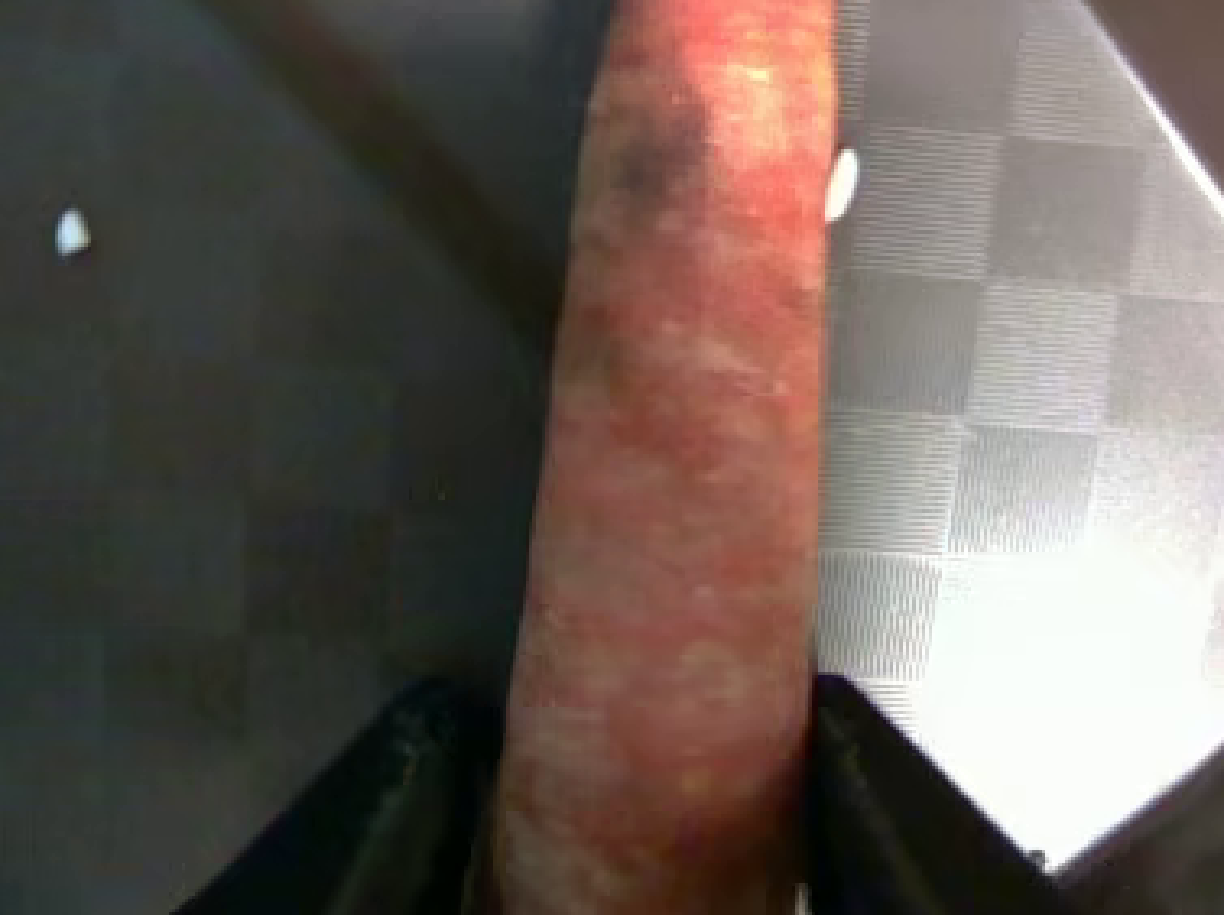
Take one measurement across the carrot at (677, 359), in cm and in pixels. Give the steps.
Physical span ≈ 1.9 cm
Edges: (559, 352), (818, 369)
Span in the image = √((818 − 559)² + (369 − 352)²) = 260 px
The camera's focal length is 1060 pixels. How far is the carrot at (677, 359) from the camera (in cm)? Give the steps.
Distance = focal length × physical span ÷ span in the image = 1060 × 1.9 ÷ 260 = 7.7 cm
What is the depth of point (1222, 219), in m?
0.09
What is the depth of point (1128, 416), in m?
0.09
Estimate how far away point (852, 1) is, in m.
0.09
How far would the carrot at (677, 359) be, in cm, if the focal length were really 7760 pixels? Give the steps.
Distance = focal length × physical span ÷ span in the image = 7760 × 1.9 ÷ 260 = 56.7 cm
